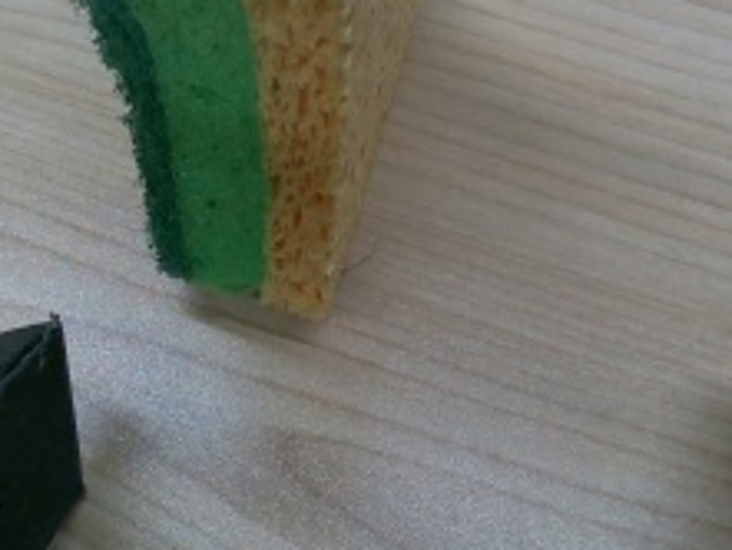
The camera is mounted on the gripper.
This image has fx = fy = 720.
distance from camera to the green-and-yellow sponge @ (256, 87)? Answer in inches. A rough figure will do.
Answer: 3 inches.
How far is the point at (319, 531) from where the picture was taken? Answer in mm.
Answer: 92 millimetres.
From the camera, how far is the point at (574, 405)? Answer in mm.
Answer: 100 millimetres.
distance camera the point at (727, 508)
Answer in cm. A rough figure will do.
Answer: 9 centimetres.
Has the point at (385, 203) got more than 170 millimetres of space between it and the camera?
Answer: No.
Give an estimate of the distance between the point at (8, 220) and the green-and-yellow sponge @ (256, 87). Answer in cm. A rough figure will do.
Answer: 7 centimetres.
